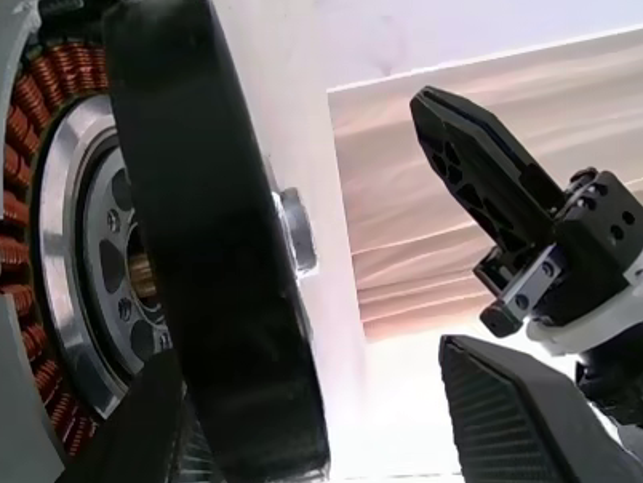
Is the spot at column 448, row 368 further away from the camera than the spot at column 485, row 178?
[1] Yes
[2] No
Answer: [2] No
Does the camera see the spot at column 496, row 315 from a shorter distance than the spot at column 168, row 314?
[1] No
[2] Yes
Answer: [1] No
Estimate depth: the spot at column 237, row 205.
[1] 156 mm
[2] 72 mm
[3] 34 mm
[4] 16 mm
Answer: [2] 72 mm
Checking: how far is the spot at column 626, row 311 from my camera right now?
[1] 439 mm
[2] 617 mm
[3] 312 mm
[4] 221 mm
Answer: [4] 221 mm
